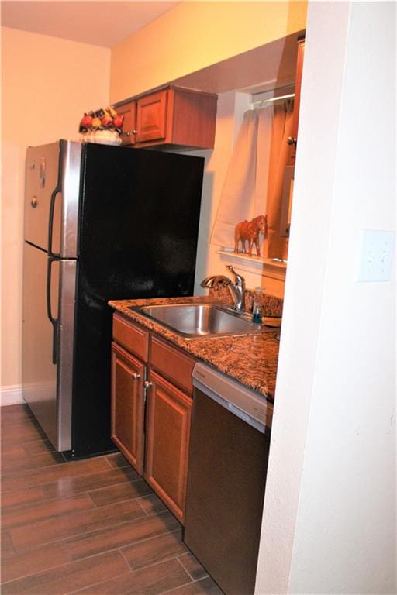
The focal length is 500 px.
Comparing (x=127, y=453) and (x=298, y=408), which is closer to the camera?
(x=298, y=408)

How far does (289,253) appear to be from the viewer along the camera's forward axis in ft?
3.70

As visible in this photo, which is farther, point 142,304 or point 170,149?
point 170,149

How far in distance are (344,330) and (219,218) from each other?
180cm

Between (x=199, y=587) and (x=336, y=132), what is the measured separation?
1.72 m

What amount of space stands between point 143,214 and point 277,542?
6.16 ft

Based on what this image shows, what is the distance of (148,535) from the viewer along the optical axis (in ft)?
7.14

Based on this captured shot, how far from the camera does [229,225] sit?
111 inches

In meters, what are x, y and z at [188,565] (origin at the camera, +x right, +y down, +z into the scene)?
(-0.04, 1.08, 2.02)

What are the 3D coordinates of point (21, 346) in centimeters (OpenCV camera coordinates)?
(-121, 34, 344)

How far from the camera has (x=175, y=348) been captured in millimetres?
2039

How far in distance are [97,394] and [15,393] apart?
39.2 inches

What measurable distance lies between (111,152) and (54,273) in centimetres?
70

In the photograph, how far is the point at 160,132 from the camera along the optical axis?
8.98 feet

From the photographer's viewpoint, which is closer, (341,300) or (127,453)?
(341,300)

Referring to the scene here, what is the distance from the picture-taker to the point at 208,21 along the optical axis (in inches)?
88.0

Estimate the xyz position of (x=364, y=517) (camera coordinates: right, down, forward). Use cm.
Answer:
(43, 57, 130)

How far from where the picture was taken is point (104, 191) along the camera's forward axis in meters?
2.57

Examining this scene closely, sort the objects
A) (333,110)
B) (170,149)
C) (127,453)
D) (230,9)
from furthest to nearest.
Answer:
(170,149) → (127,453) → (230,9) → (333,110)

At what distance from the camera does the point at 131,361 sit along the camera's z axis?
8.00 ft

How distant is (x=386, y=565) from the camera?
143 centimetres

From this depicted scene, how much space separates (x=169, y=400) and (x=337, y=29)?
1.52m

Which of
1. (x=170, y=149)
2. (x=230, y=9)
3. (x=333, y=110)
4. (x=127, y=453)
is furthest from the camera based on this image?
(x=170, y=149)
